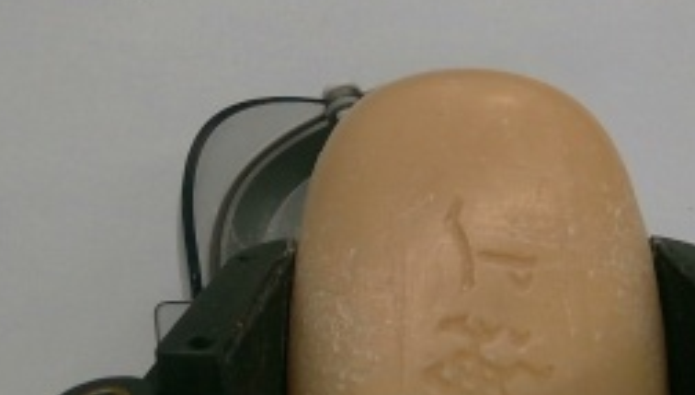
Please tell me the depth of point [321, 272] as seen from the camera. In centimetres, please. approx. 8.4 centimetres
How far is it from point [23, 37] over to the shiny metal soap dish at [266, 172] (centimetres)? approx. 13.9 centimetres
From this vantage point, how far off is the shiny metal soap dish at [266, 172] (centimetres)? approx. 14.7 centimetres
